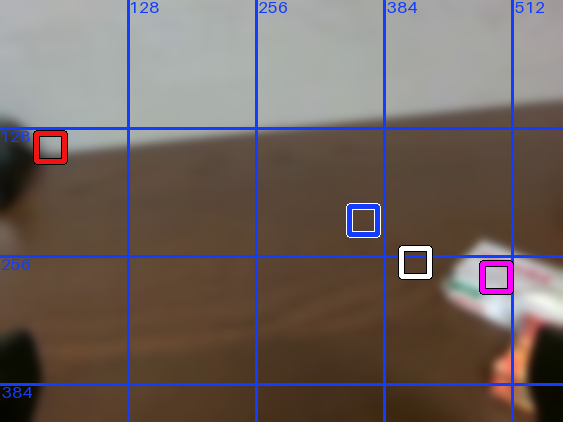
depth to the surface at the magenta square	33 cm
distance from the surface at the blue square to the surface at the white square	7 cm
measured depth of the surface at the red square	57 cm
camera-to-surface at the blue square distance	43 cm
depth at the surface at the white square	38 cm
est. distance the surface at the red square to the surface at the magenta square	50 cm
